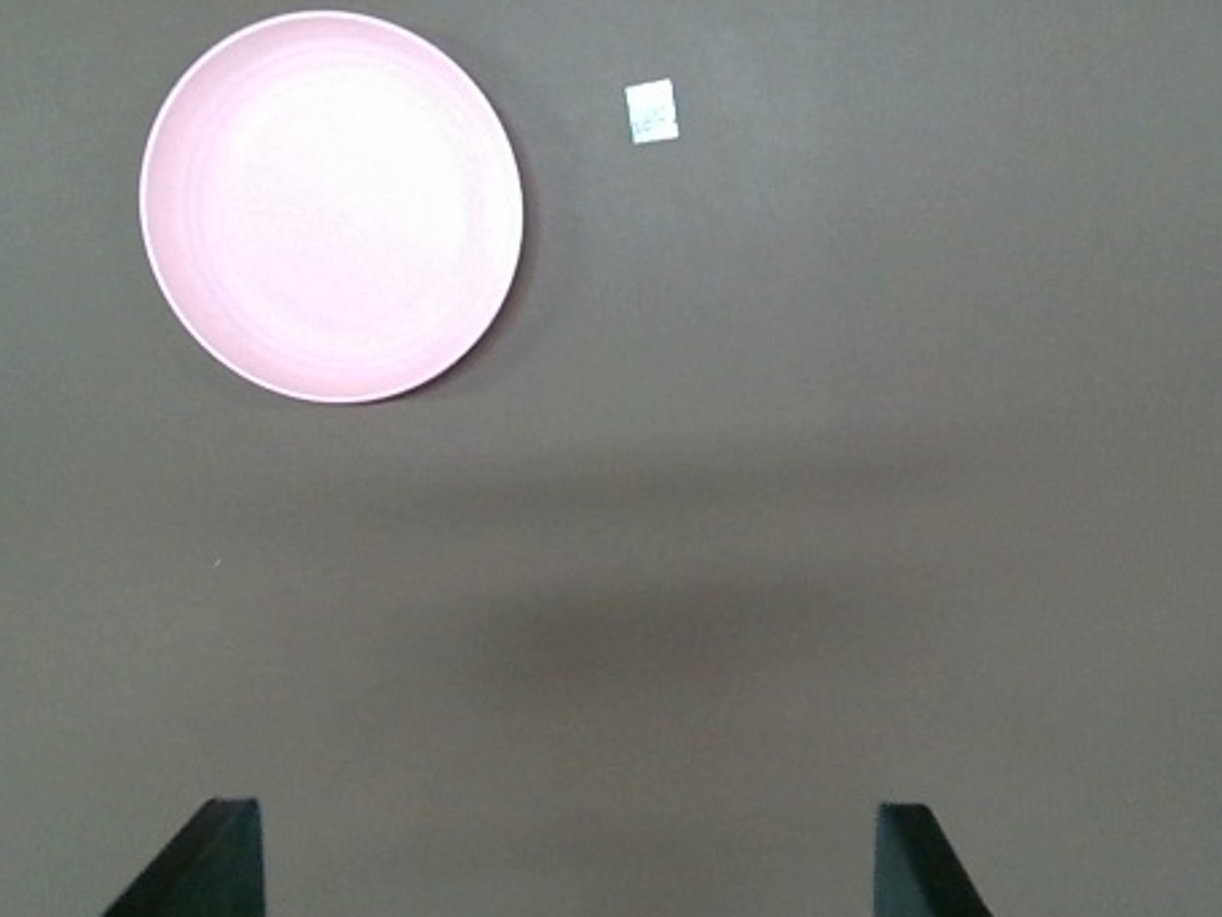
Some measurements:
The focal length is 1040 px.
Locate a small white tag with one point. Don't guess: give none if it isn't shown.

(655, 111)

Is a pink plate visible? Answer yes or no.

yes

